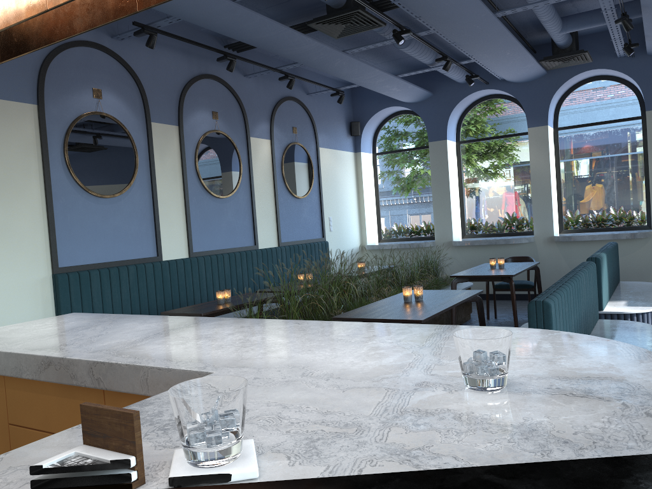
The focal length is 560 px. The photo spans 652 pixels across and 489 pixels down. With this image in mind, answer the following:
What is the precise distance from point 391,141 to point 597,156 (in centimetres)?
350

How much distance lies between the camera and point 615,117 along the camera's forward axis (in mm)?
8542

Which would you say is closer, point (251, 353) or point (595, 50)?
point (251, 353)

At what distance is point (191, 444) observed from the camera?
0.75 m

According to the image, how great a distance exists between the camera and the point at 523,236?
29.7 ft

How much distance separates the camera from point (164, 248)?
6.29 m

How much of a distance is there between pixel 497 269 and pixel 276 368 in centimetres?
574

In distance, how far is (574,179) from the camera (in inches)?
350

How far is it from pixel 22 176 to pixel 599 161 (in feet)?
25.8

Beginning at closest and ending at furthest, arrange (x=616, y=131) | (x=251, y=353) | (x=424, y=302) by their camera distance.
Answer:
(x=251, y=353), (x=424, y=302), (x=616, y=131)

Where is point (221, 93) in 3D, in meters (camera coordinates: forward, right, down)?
(7.21, -1.34, -1.92)

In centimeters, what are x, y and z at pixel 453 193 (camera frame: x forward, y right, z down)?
(959, 217, -87)

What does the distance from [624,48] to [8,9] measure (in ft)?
23.9

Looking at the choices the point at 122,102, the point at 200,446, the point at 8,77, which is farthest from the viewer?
the point at 122,102

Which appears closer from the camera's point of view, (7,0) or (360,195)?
(7,0)

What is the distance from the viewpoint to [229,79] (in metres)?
7.36

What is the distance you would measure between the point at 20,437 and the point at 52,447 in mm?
1104

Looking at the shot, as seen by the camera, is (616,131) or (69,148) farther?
(616,131)

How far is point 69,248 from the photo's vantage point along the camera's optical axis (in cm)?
528

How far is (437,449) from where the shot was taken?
80 centimetres

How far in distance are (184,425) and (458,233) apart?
9320 millimetres

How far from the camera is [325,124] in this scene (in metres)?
9.39

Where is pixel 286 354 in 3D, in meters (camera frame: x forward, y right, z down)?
(1.47, -0.10, 0.29)
